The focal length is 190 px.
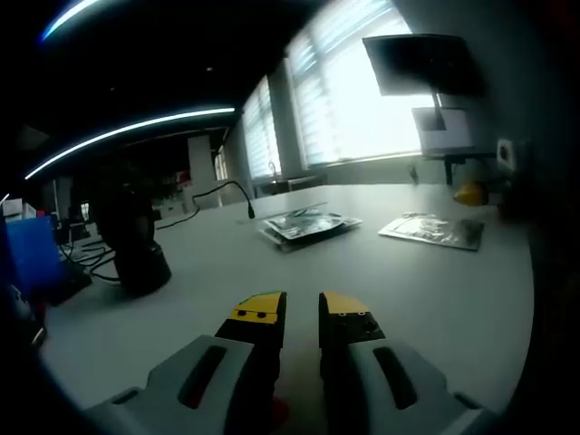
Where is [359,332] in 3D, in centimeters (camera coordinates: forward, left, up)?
(7.0, -2.9, -5.4)

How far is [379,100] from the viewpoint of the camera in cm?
123.4

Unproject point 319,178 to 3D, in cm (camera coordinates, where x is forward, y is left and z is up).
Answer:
(211.0, -26.6, 38.1)

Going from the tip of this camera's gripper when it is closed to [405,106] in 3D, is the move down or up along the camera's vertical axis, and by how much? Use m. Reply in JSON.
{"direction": "up", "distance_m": 0.821}

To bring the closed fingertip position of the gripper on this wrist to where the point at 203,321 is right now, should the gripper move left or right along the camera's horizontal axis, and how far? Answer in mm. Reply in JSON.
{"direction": "left", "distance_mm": 88}

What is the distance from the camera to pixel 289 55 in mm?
1946

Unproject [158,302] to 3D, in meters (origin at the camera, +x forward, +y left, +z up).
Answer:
(0.184, 0.183, -0.120)

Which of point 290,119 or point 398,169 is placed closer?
point 398,169

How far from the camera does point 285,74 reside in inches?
83.04

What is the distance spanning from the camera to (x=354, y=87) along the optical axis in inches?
54.49

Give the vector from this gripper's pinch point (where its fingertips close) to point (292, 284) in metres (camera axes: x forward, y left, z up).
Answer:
(0.085, 0.001, -0.032)

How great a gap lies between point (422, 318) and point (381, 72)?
3.194ft

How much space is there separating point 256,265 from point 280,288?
9.1 cm

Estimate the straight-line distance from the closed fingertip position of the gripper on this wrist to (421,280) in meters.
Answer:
0.129

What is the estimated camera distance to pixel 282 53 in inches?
79.79

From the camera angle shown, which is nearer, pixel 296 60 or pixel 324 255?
pixel 324 255

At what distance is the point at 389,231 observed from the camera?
0.297 meters

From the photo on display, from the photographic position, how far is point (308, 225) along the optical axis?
380mm

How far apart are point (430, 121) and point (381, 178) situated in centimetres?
81.6

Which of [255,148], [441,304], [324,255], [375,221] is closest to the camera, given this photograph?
[441,304]

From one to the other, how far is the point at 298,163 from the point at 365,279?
2284 millimetres

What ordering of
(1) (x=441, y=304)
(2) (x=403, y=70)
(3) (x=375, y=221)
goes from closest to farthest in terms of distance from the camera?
1. (1) (x=441, y=304)
2. (3) (x=375, y=221)
3. (2) (x=403, y=70)

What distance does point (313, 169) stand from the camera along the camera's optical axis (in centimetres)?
219.5

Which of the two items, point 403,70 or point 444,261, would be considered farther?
point 403,70

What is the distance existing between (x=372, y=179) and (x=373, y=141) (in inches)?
12.84

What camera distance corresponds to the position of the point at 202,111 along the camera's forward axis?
2.991 meters

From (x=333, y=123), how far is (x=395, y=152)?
29.35 inches
